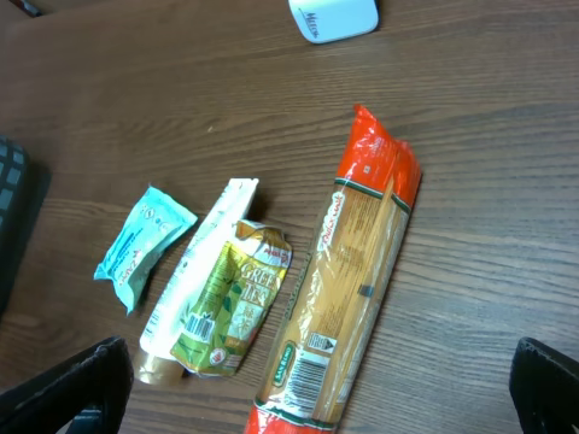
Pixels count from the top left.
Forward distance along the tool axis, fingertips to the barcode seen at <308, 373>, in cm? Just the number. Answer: 13.8
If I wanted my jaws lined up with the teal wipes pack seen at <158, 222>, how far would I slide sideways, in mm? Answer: left 178
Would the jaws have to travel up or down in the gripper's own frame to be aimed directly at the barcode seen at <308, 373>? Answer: down
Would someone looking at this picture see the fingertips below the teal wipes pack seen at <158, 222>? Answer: yes
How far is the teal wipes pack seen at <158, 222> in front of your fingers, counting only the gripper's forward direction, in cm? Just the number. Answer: 31.1
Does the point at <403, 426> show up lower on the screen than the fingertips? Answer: yes
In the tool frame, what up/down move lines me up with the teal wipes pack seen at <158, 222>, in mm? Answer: down 113
